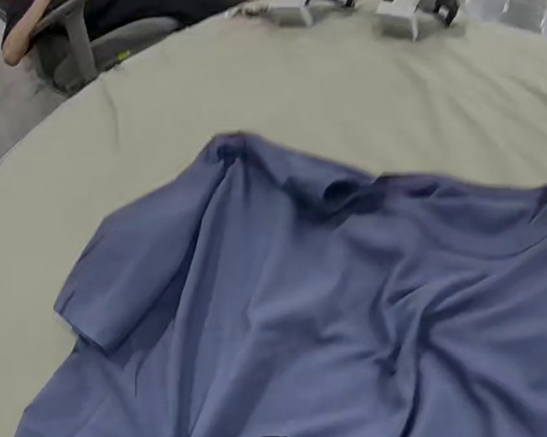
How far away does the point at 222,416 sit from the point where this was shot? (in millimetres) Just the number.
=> 183
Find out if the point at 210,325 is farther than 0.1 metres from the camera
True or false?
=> True.
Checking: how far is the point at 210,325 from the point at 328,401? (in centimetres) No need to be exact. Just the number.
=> 9
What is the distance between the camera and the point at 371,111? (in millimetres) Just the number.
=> 392
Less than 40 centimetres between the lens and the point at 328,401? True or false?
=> True.
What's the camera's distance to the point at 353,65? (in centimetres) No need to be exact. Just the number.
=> 49
